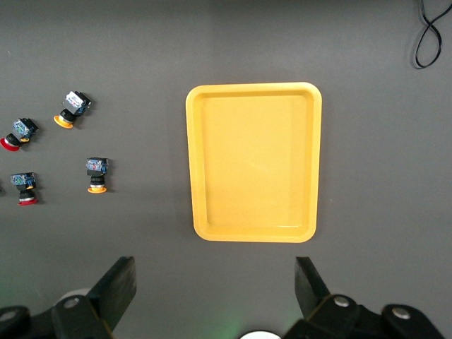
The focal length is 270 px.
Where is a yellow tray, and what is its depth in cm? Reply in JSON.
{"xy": [254, 162], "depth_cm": 58.7}
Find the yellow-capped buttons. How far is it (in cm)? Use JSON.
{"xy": [72, 107], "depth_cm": 57.9}
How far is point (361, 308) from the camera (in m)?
0.11
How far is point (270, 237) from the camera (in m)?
0.60
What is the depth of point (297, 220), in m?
0.61
